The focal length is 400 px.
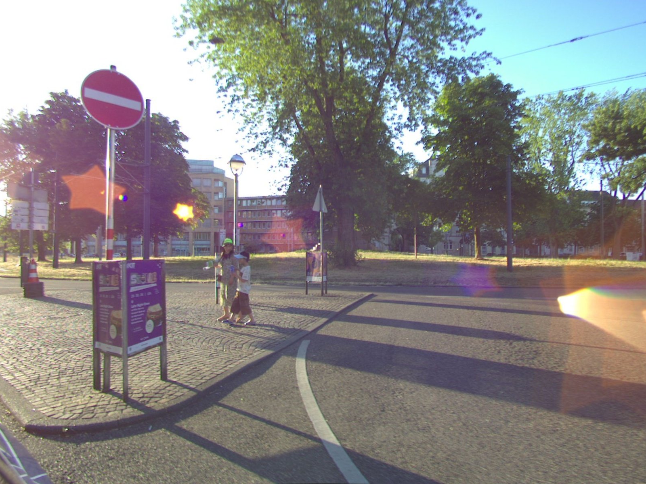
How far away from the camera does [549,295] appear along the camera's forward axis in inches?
515

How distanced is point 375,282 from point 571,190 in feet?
147

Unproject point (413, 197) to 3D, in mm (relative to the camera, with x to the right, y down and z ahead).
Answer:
(7179, -3392, 31856)

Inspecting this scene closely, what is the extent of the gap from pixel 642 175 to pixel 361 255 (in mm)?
26155

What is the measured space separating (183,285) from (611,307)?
15572mm

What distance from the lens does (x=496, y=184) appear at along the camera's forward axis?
91.6ft

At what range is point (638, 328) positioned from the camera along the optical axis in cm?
681

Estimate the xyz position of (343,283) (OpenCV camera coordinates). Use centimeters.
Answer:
(93, 181, 1810)

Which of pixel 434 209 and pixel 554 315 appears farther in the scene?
pixel 434 209

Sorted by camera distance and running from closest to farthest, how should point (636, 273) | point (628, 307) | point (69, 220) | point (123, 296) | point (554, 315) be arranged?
1. point (554, 315)
2. point (628, 307)
3. point (123, 296)
4. point (636, 273)
5. point (69, 220)

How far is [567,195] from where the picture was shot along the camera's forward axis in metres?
49.5

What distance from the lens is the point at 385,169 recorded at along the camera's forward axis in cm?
2533

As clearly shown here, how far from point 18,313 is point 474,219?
26.9 m

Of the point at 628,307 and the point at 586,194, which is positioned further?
the point at 586,194

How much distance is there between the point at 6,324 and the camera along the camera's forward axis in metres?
7.73

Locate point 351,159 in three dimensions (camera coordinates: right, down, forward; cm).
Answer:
(158, -454, 2268)

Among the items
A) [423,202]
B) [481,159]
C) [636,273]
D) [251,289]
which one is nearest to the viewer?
[251,289]

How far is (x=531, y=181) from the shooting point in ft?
98.0

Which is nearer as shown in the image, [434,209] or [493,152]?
[493,152]

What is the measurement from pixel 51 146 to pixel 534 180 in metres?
39.7

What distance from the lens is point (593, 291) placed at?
50.2 ft

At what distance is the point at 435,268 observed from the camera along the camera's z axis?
83.2 feet

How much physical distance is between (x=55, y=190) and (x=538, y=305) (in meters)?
40.4
